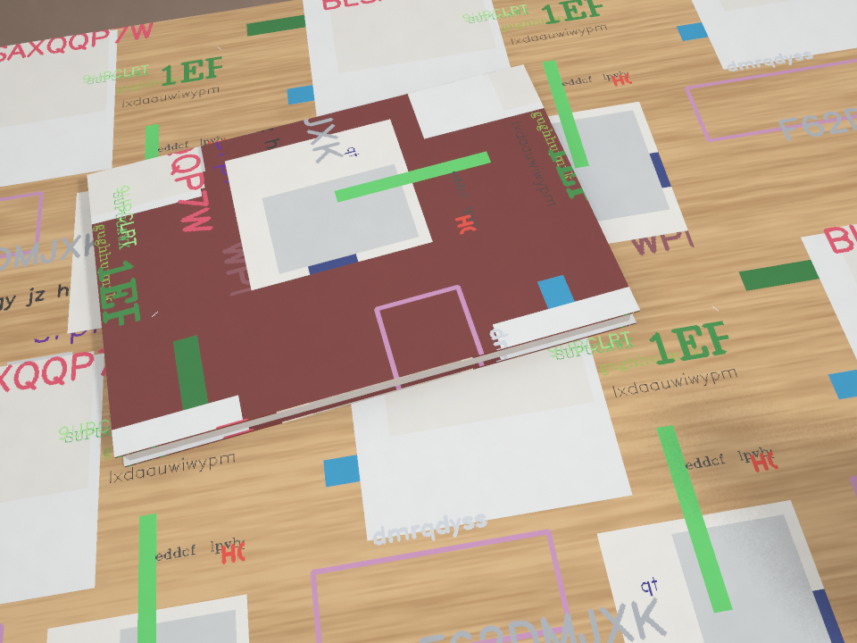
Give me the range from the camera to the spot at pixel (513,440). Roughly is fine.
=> 0.27 m
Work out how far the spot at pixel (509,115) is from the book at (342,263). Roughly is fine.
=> 0.09 m
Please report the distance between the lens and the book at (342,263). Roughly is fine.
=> 0.30 m
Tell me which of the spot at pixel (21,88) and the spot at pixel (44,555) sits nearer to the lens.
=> the spot at pixel (44,555)
